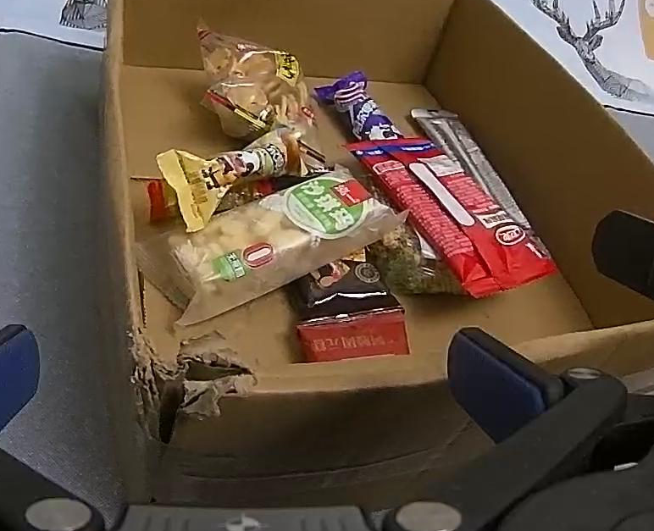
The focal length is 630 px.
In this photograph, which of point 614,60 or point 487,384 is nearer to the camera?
point 487,384

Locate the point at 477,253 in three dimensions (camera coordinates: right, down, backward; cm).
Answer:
(8.0, -0.5, -32.9)

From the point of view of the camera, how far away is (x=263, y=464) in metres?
0.19

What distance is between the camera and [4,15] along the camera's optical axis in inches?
19.14

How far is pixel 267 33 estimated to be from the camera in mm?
454

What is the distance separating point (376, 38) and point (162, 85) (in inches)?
6.94

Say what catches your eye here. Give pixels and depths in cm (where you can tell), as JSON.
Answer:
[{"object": "green-label bag", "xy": [283, 238], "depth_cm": 30.2}, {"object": "red pack", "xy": [444, 217], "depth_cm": 34.5}, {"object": "silver bar", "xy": [469, 162]}, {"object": "box", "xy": [545, 90], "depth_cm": 39.6}]

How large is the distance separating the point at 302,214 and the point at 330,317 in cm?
5.3

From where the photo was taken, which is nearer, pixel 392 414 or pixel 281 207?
pixel 392 414

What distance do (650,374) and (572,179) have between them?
0.523 feet

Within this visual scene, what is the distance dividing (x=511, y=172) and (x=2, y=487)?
417mm

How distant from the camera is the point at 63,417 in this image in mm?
273

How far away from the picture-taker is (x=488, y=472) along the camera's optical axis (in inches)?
2.94

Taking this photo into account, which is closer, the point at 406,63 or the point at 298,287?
the point at 298,287

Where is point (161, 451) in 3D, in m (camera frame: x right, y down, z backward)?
(-0.048, 0.057, -0.179)

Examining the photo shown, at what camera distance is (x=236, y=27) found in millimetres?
444

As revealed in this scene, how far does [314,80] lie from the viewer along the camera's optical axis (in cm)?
49.1

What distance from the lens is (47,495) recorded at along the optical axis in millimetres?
63
